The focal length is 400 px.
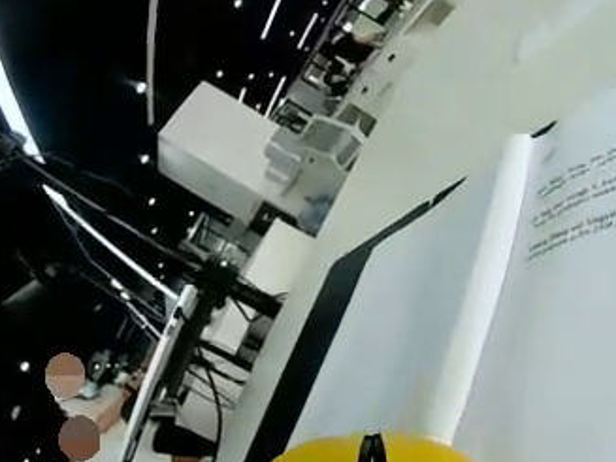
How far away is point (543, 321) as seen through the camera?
90mm

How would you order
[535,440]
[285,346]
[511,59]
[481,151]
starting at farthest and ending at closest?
[285,346] → [511,59] → [481,151] → [535,440]

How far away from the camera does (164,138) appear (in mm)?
4501

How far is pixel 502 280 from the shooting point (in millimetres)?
118

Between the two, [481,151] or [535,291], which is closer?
[535,291]

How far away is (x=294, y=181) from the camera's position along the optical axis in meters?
4.202

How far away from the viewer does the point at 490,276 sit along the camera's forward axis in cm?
12.3

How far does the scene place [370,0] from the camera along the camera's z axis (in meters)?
4.727

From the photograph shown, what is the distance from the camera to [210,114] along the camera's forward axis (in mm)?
4719

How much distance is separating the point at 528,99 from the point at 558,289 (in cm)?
15.0

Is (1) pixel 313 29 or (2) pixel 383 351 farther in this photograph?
(1) pixel 313 29

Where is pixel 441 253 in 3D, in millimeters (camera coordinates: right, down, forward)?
(61, 10, 176)

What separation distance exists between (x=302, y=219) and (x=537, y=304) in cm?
418.9

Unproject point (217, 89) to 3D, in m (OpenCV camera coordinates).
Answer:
(-1.205, -1.831, 4.864)

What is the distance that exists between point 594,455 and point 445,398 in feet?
0.195

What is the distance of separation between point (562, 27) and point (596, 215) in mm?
189

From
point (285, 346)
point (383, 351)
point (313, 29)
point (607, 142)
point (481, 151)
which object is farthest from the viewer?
point (313, 29)

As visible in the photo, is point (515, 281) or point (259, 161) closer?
point (515, 281)

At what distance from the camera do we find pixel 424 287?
0.571ft

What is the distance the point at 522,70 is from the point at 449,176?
0.300 ft

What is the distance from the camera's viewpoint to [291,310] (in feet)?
1.592

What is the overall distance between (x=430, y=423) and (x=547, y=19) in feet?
0.928

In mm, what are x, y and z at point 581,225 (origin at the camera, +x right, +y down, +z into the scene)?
(76, -3, 93)
